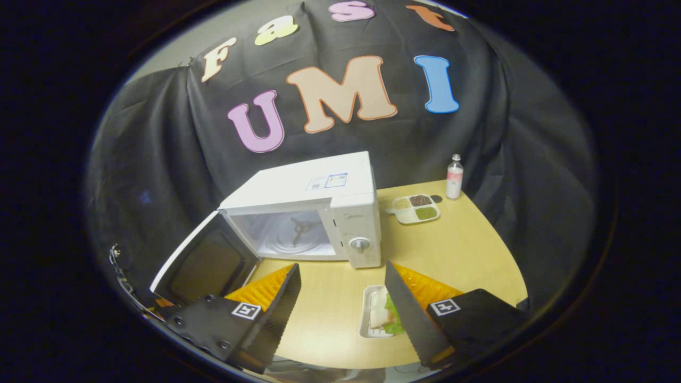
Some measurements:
> When you look at this photo, can you tell me which of the two, the table located at column 468, row 250 or the small bottle located at column 454, row 178, is positioned farther away from the camera that took it?
the small bottle
> Between the small tray located at column 367, row 319 and the spot at pixel column 253, row 94, which is nearer the lens?
the small tray located at column 367, row 319
> camera distance: the spot at pixel column 431, row 179 less than the spot at pixel column 304, row 247? Write 1 for yes and 0 for no.
0
> camera to the spot at pixel column 342, row 75 distance pls
A rough figure will do. Don't use digits.
nineteen inches
> Taking 12 inches as the threshold, is the spot at pixel column 308, row 68 beyond it from the camera? Write 1 for yes and 0 for no.
1
